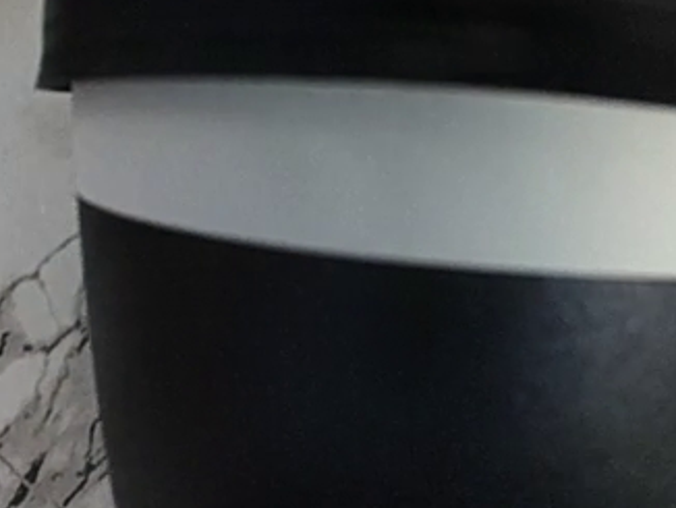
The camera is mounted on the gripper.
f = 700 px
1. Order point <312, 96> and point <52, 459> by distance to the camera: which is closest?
point <312, 96>
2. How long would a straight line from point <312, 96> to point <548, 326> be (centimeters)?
about 2.1 centimeters
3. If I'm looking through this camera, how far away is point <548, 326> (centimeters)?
about 4.4 centimeters
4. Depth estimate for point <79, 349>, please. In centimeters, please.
about 12.1 centimeters
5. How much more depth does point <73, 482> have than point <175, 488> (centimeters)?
about 6.2 centimeters
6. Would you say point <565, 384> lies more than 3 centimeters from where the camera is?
yes
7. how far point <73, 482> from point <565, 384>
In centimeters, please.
about 10.5 centimeters
